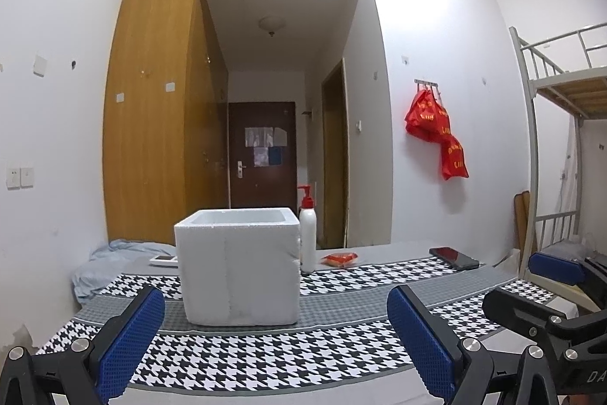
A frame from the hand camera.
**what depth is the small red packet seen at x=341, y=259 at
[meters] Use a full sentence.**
The small red packet seen at x=341, y=259 has a depth from the camera of 0.633 meters.

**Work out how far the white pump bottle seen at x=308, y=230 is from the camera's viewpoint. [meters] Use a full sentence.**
The white pump bottle seen at x=308, y=230 appears at a camera distance of 0.596 meters.

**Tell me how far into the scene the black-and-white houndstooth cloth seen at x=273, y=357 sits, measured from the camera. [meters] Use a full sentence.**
In this image, the depth of the black-and-white houndstooth cloth seen at x=273, y=357 is roughly 0.312 meters.

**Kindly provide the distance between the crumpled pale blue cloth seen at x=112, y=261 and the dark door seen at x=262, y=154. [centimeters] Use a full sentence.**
The estimated distance from the dark door seen at x=262, y=154 to the crumpled pale blue cloth seen at x=112, y=261 is 308.1 centimeters.

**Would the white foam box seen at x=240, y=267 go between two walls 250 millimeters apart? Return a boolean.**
True

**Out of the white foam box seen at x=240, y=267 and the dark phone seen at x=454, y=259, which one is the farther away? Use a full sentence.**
Of the white foam box seen at x=240, y=267 and the dark phone seen at x=454, y=259, the more remote from the camera is the dark phone.

